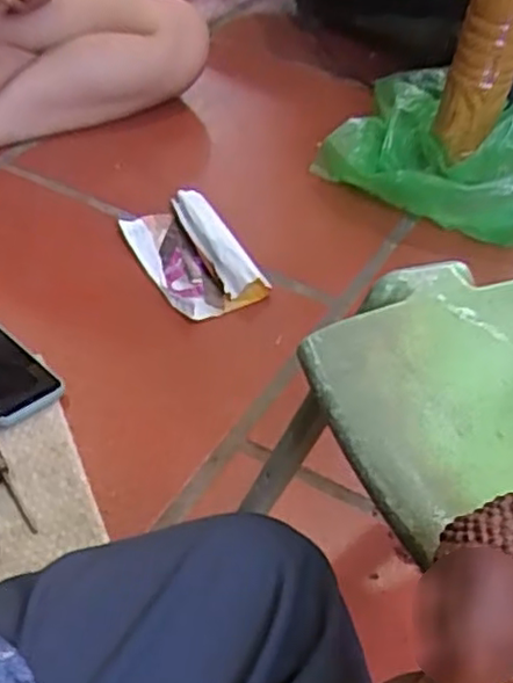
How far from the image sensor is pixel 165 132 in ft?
3.611

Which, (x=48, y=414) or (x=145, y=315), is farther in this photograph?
(x=145, y=315)

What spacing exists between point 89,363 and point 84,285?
0.103 meters

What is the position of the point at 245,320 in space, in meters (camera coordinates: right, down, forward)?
(-0.013, -0.020, 0.857)

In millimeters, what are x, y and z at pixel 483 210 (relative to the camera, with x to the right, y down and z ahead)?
(261, -147, 922)

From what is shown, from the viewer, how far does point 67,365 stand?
2.537 feet

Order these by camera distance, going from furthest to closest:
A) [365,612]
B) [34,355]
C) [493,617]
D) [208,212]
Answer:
[208,212]
[34,355]
[365,612]
[493,617]

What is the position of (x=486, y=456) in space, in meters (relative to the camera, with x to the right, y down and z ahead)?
(0.121, 0.061, 0.400)

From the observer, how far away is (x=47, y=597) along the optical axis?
355mm

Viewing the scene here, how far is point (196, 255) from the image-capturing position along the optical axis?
925 mm

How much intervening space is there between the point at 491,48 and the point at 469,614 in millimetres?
813

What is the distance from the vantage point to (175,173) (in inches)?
42.81

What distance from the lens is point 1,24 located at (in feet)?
3.460

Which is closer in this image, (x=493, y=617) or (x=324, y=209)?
(x=493, y=617)

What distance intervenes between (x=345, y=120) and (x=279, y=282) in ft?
0.838

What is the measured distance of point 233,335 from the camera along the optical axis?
32.99 inches

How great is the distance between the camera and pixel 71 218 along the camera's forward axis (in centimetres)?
95.0

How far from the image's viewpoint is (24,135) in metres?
1.065

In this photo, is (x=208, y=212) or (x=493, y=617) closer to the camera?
(x=493, y=617)

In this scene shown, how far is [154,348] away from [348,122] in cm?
41.5

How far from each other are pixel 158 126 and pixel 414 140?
34.8 centimetres

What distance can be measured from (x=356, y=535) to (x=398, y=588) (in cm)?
6.1

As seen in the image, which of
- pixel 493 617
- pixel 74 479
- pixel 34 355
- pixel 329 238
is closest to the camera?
pixel 493 617
